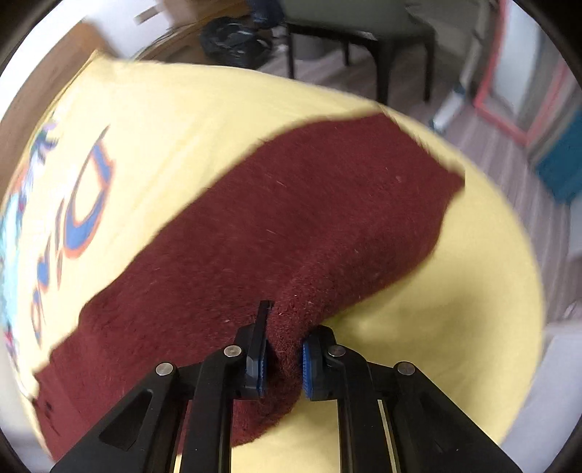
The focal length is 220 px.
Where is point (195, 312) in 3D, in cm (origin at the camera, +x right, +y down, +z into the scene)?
(-5.4, 3.8, 12.0)

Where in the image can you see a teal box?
[563, 163]

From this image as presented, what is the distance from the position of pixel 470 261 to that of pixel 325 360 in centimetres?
11.5

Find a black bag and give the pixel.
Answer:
[236, 39]

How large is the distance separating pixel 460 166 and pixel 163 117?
304mm

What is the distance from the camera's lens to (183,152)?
16.7 cm

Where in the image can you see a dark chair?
(363, 39)

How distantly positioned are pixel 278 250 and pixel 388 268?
0.061 meters

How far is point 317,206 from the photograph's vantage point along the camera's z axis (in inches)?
5.12

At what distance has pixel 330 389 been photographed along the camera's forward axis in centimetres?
6.4

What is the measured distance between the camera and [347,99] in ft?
0.536

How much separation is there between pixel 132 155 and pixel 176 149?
7.3cm

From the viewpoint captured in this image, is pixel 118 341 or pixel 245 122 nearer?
pixel 118 341

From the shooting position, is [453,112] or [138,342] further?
[453,112]

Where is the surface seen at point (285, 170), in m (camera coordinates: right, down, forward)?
(-0.001, -0.051, 0.141)

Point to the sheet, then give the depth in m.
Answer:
(454, 309), 0.102 m

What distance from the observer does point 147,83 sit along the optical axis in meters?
0.268

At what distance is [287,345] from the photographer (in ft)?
0.279

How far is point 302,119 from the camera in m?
0.156

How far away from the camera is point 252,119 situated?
16.4 centimetres

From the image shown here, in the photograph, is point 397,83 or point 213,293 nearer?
point 213,293
